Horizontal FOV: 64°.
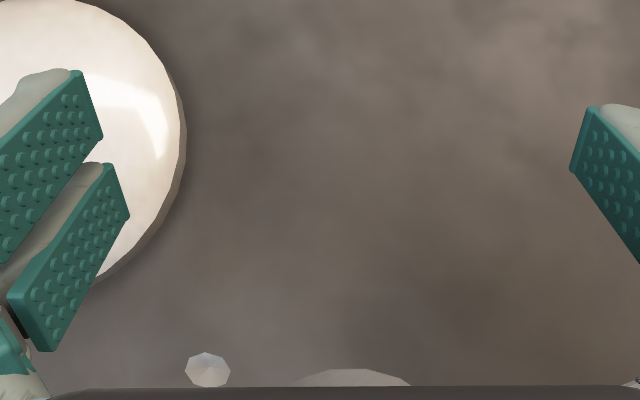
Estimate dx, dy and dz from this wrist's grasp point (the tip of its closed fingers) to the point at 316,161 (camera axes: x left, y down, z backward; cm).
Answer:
(0.6, 0.1, -4.8)

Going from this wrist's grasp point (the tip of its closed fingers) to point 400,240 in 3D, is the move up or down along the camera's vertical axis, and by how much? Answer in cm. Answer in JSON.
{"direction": "down", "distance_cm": 2.8}

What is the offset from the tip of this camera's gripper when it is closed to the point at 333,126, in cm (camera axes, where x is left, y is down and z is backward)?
(0.0, -1.1, -5.0)

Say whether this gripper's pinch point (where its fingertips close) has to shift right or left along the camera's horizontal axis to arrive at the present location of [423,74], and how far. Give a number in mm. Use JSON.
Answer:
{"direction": "right", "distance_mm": 32}

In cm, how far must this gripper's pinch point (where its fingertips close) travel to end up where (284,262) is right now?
5.8

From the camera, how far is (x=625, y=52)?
0.599 feet

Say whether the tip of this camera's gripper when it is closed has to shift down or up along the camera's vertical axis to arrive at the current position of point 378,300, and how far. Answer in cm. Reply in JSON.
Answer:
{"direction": "down", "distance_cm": 4.8}

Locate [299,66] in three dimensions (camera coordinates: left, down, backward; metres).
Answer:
(0.007, -0.049, -0.186)

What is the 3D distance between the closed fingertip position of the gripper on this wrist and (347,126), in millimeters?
51

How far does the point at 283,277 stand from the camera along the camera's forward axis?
0.567 feet

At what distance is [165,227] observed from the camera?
0.177 meters

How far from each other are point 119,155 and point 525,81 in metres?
0.142

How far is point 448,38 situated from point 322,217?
8.0 centimetres

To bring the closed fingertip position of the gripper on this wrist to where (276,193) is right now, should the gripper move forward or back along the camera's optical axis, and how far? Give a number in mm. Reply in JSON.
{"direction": "forward", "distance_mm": 46}

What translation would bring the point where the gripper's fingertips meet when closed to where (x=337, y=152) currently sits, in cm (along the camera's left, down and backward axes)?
(-0.1, -0.2, -4.8)

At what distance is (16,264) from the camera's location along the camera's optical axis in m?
0.105

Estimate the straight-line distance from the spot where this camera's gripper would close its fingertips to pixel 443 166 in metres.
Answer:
0.060

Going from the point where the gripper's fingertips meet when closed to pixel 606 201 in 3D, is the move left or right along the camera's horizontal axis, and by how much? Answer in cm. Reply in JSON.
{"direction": "right", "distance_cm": 6.0}

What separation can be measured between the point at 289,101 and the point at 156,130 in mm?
47

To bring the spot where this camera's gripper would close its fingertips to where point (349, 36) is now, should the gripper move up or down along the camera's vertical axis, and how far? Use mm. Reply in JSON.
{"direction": "up", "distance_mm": 45}
